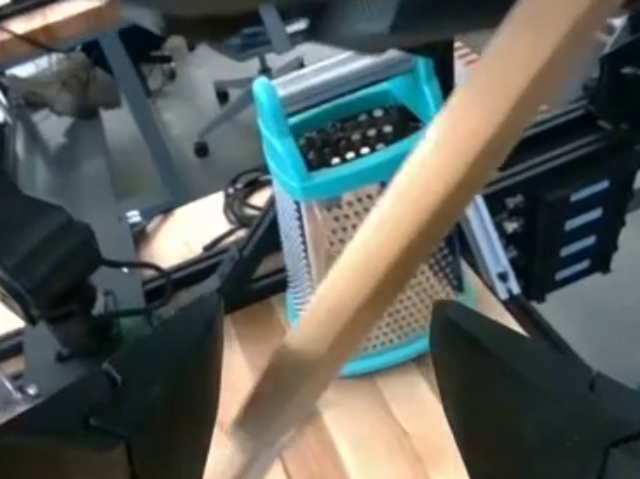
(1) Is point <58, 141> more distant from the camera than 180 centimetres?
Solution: Yes
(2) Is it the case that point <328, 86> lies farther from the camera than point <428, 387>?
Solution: No
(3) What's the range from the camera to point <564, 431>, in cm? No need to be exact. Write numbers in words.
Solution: Seven centimetres
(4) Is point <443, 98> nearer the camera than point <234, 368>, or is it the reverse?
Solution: Point <443, 98>
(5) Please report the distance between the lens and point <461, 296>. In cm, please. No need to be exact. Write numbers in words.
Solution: Forty-eight centimetres
